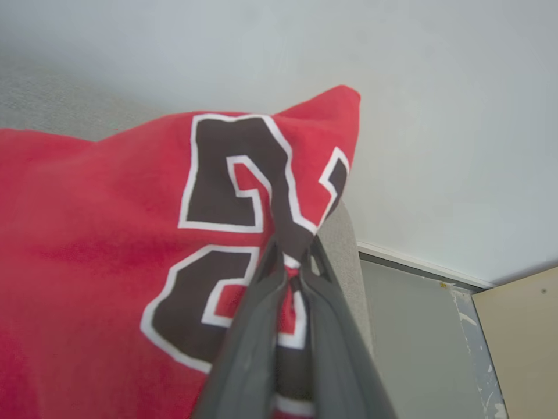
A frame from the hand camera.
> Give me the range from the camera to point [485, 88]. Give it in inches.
13.8 in
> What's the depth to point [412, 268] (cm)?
77.3 cm
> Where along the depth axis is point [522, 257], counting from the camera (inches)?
26.5 in
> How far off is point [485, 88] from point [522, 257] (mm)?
569 mm
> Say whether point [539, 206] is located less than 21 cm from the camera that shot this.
No
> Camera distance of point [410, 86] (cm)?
35.9 cm
